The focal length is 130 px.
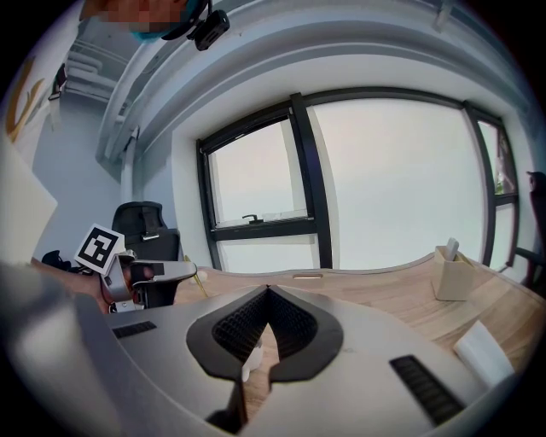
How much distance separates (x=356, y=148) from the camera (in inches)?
26.47

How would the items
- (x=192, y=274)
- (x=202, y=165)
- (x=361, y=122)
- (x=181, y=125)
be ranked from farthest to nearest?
(x=202, y=165)
(x=181, y=125)
(x=361, y=122)
(x=192, y=274)

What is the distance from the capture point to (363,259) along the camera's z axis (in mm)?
727

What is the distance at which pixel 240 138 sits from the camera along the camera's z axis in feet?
2.889

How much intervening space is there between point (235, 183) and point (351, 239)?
0.909 m

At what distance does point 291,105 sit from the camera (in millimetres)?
693

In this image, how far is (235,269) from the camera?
1033 millimetres

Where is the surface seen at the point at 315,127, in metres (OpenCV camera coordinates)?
(0.280, -0.612, 0.732)

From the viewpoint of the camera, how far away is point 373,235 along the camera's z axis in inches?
27.27

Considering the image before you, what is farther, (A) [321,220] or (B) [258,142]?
(B) [258,142]

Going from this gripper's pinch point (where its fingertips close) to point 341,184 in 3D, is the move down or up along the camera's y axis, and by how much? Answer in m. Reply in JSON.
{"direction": "up", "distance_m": 0.268}

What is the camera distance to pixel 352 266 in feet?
2.474

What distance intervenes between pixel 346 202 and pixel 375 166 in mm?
304

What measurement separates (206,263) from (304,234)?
77.9cm

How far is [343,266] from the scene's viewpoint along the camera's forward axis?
2.543 ft

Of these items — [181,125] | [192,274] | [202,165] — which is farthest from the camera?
[202,165]

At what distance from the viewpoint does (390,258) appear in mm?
660

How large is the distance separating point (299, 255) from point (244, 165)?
764 millimetres

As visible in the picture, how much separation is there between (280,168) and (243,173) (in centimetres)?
28.6

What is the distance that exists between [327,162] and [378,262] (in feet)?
2.415

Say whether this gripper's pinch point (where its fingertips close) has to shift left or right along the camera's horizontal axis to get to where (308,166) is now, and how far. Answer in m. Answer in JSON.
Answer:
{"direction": "right", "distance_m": 0.207}

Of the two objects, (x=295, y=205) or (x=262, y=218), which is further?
(x=262, y=218)

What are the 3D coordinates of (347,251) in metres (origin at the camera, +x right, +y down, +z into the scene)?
(0.483, 0.207, 0.758)

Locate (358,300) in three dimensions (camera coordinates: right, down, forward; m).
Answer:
(0.233, 0.221, 0.279)

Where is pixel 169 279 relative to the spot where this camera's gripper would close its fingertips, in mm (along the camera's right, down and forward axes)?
(-148, 37, 46)

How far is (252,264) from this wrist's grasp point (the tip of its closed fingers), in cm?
92.6
